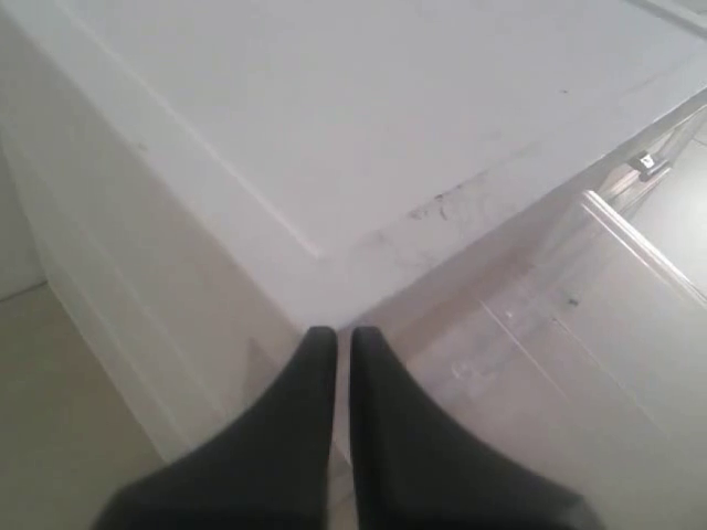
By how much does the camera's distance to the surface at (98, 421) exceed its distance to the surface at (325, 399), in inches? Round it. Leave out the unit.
10
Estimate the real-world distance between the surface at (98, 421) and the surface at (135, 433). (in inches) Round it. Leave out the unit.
1
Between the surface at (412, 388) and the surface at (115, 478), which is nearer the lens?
surface at (412, 388)
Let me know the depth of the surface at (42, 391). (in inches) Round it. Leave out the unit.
14
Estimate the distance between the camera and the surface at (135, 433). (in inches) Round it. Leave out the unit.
13
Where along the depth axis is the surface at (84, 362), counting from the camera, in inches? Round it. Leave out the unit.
14
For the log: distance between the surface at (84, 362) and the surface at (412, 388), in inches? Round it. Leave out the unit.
14
